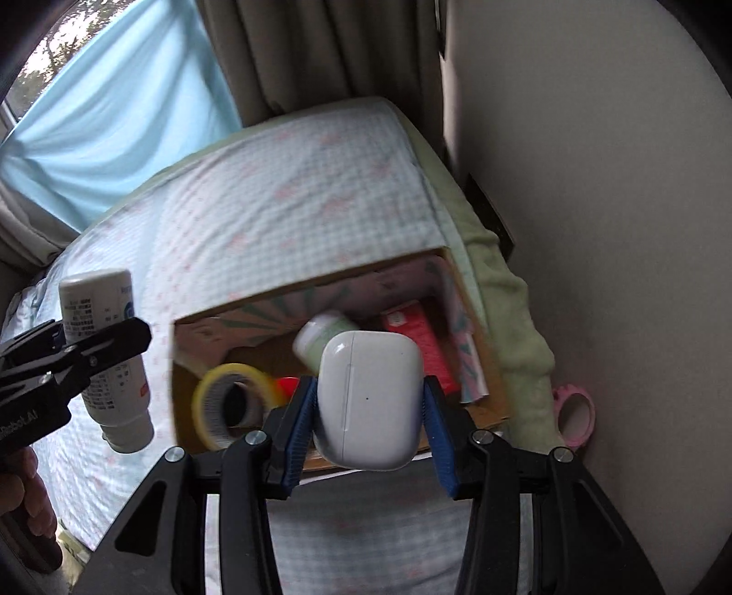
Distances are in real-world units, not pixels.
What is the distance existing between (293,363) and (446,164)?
0.777m

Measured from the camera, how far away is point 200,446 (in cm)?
24.5

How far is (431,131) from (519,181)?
14.10 inches

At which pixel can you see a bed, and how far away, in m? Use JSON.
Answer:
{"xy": [284, 197], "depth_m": 0.440}

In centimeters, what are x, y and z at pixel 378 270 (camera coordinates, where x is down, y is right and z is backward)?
(-4.0, 1.1, -26.1)

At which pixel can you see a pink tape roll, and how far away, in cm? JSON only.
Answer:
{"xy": [574, 414], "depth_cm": 34.9}

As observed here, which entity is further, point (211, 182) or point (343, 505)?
point (211, 182)

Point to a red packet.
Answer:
(421,334)

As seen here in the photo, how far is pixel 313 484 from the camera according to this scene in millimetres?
272

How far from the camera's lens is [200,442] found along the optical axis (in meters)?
0.247

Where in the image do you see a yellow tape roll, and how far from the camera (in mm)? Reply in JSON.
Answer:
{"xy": [229, 403], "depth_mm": 273}

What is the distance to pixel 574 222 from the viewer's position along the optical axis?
0.331 meters

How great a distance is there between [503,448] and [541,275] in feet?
1.665

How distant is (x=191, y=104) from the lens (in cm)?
60.3

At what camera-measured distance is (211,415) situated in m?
0.244

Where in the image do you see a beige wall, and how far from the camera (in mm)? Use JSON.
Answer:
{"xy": [595, 206], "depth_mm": 273}

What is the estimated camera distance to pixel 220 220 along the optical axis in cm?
45.0

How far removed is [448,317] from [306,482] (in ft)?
0.712

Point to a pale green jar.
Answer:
(320, 339)

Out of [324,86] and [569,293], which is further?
[324,86]

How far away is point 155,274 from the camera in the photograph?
17.16 inches

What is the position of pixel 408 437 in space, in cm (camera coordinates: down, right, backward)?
(4.7, 1.6, -9.8)

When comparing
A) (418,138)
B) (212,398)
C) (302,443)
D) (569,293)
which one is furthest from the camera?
(418,138)
